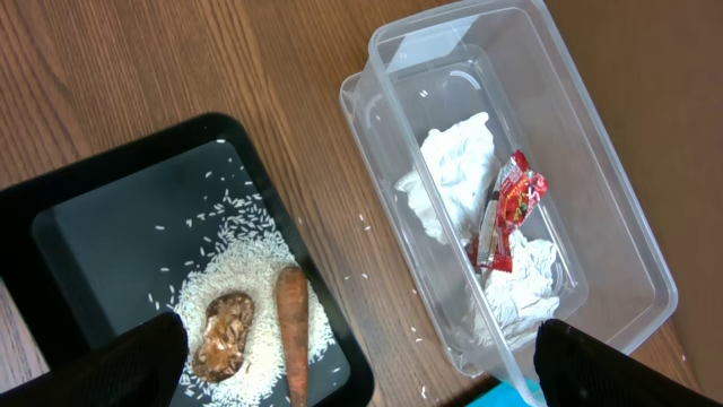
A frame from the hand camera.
the brown food stick at (x=292, y=293) along-axis distance ahead of gripper (centimeters) = 16.3
the black tray at (x=76, y=210) distance (gripper tips) (centimeters) = 29.5
fingertip-to-brown food stick at (x=292, y=293) lateral offset (centimeters; count right as positive) = -5.7
